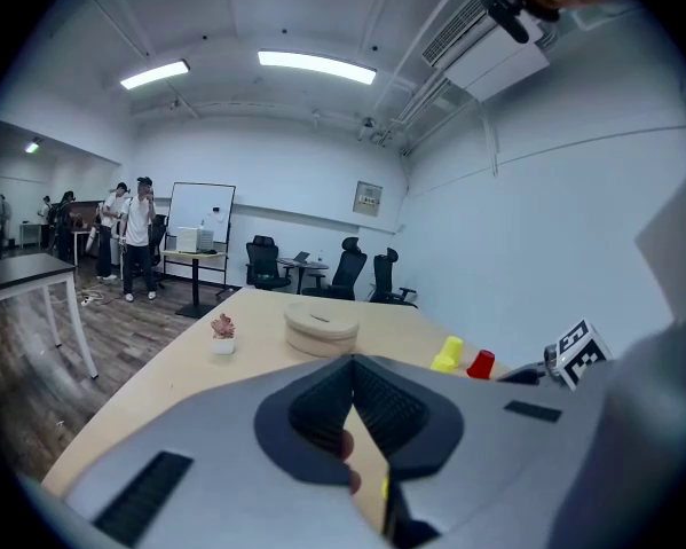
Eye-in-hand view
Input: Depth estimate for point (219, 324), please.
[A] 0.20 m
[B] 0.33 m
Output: B
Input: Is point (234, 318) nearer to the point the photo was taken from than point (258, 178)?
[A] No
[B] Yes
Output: B
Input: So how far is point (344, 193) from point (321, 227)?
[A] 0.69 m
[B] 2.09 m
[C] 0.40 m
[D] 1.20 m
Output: A
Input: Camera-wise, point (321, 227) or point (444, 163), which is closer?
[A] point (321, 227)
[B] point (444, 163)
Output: B
